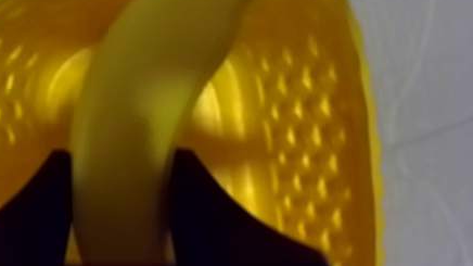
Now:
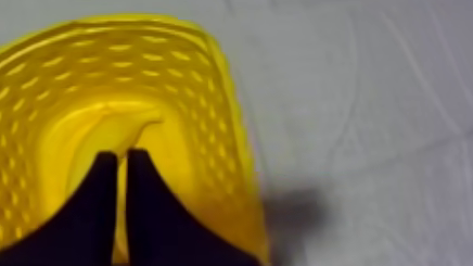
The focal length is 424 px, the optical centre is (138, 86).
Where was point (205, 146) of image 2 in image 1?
[280, 111]
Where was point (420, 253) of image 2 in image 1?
[461, 224]
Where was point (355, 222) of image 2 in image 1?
[411, 191]
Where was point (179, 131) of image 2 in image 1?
[235, 76]
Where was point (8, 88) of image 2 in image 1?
[1, 39]
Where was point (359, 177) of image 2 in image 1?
[422, 141]
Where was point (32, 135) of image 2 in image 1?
[31, 83]
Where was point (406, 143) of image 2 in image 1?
[467, 105]
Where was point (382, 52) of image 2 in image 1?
out of view
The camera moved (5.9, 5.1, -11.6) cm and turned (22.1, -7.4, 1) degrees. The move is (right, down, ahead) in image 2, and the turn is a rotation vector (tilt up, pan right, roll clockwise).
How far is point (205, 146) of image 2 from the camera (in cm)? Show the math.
In image 1: (280, 111)
Lens distortion: too large to triangulate
Estimated depth ≈ 31.6 cm
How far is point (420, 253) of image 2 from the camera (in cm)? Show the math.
In image 1: (461, 224)
Lens distortion: too large to triangulate
Estimated depth ≈ 28.1 cm
